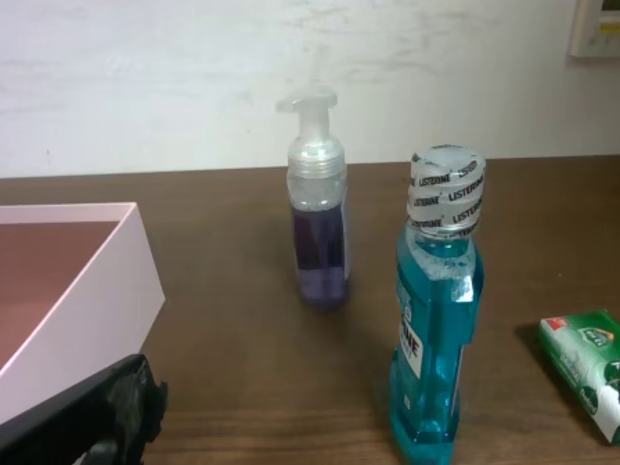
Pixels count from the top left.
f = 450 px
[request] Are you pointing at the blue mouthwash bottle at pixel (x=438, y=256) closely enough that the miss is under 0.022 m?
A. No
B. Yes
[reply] A
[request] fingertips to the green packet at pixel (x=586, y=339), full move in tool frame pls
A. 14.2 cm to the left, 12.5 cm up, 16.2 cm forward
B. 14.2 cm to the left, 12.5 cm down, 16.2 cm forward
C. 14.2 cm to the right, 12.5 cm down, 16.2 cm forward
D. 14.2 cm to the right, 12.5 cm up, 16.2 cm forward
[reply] C
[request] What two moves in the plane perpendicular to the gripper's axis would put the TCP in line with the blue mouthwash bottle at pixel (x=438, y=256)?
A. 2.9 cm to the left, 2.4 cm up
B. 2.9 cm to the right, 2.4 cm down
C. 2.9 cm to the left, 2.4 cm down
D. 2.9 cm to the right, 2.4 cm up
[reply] B
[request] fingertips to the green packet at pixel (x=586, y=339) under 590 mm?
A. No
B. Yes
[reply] B
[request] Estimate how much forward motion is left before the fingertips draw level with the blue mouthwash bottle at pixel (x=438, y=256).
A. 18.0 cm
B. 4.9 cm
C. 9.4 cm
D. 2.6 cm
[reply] C
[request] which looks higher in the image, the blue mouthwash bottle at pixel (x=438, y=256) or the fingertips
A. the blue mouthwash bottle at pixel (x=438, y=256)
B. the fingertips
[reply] A
